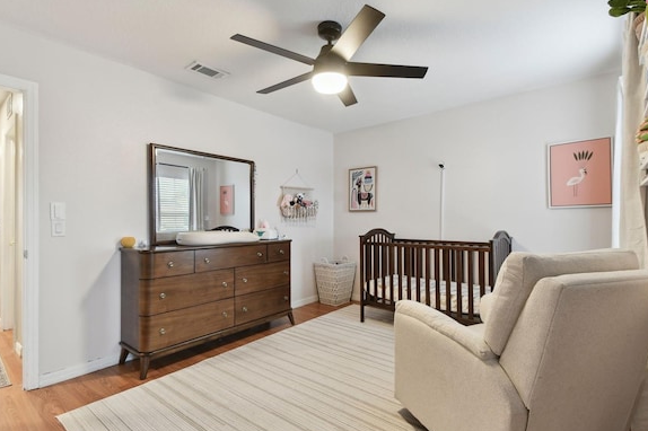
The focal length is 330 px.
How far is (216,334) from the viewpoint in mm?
2805

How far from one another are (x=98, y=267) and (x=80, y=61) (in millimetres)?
1546

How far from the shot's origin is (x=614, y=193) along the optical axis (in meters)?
2.45

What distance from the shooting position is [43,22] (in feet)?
7.04

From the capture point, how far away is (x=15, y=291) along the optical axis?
2.86 meters

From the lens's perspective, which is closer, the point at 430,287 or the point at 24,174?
the point at 24,174

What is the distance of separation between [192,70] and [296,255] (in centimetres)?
238

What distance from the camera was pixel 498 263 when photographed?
2864 millimetres

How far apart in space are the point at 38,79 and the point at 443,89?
126 inches

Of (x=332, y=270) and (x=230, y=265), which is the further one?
(x=332, y=270)

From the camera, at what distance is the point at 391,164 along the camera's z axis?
4193 mm

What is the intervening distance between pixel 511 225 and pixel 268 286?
2531mm

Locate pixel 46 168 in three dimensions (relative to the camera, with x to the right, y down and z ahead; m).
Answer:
(-1.91, -0.32, 2.36)

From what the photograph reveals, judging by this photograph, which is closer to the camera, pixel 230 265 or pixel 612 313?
pixel 612 313

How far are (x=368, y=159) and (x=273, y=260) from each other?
1.95 meters

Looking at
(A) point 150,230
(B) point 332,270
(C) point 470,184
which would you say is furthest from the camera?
(B) point 332,270

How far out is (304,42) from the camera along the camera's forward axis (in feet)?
7.58

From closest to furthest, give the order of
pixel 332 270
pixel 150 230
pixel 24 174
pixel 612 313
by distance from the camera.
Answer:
pixel 612 313, pixel 24 174, pixel 150 230, pixel 332 270

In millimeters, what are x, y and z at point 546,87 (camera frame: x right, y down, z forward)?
(2125, -1219, 3037)

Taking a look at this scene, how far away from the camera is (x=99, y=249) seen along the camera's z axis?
2.60 metres

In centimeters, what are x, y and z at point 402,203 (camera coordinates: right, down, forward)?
(99, -15, 409)

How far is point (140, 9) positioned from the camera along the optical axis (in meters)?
1.99

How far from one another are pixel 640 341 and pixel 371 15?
184 cm
